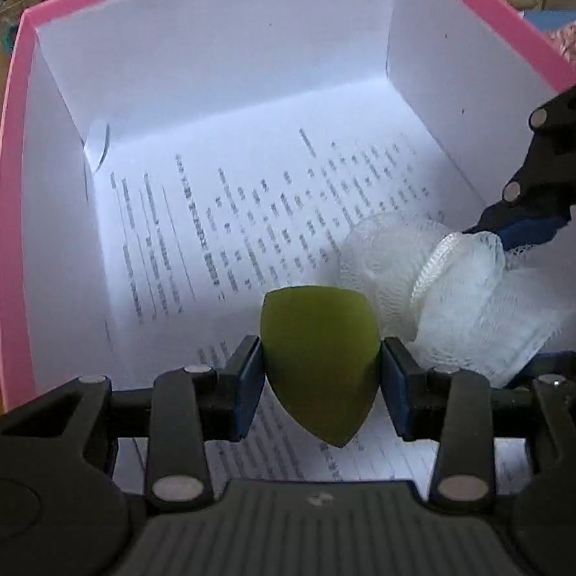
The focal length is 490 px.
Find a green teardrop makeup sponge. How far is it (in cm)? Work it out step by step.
Pixel: (320, 342)
Edge pixels: (316, 436), (321, 287)
Size in the image = sqrt((321 - 316)^2 + (436 - 287)^2) = 149 px
Actual size ≈ 4.6 cm
Depth = focal length * actual size / size in the image = 490 * 4.6 / 149 = 15.1 cm
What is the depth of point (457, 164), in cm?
25.8
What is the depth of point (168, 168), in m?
0.261
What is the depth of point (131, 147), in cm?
26.9
